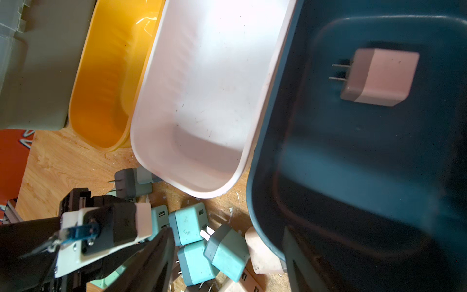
Euclidean the yellow tray @ (125, 20)–the white tray @ (197, 121) ... 24.5 cm
Euclidean the teal plug @ (226, 250)–the dark blue tray @ (359, 170) ... 15.8 cm
the yellow tray @ (125, 20) vs the white tray @ (197, 121) nearer camera ... the white tray
the teal plug @ (226, 250) max extent ... 6.3 cm
the dark blue tray @ (359, 170) camera depth ... 16.6 cm
